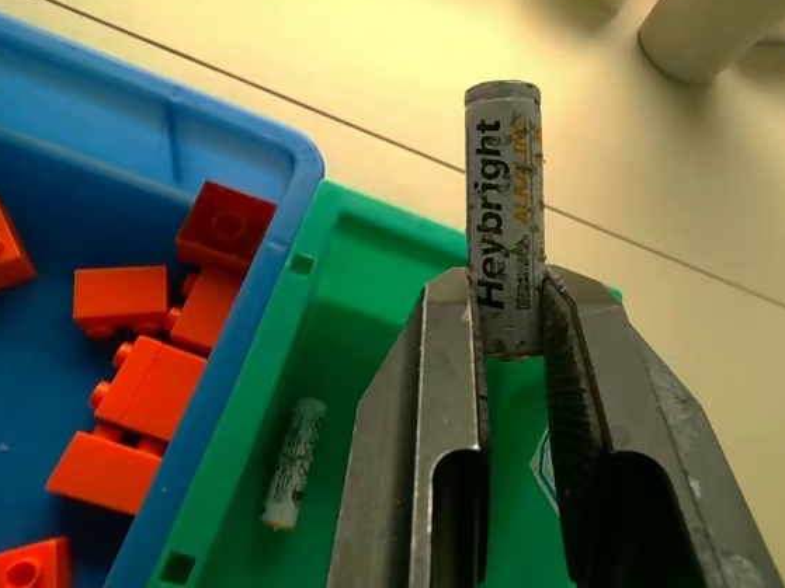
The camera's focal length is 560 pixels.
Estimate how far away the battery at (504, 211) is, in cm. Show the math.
True size ≈ 4.6 cm
Endpoints: (501, 81), (509, 356)
Size in the image = √((509 − 501)² + (356 − 81)²) = 275 px
Distance = focal length × true size / size in the image = 560 × 4.6 / 275 = 9.4 cm
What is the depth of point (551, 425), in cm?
7.7
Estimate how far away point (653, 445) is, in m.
0.059
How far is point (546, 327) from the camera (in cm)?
8.8
